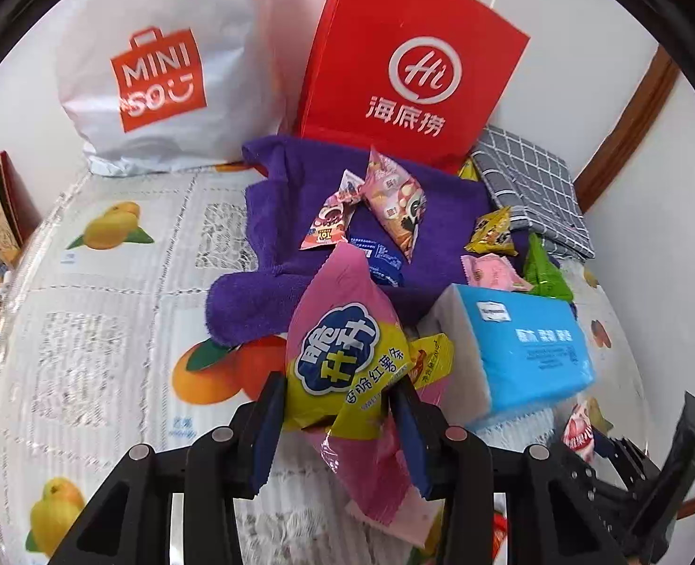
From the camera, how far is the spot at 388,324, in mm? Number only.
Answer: 107
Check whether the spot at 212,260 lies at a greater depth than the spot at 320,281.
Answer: yes
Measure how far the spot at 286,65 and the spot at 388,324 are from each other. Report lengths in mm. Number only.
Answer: 377
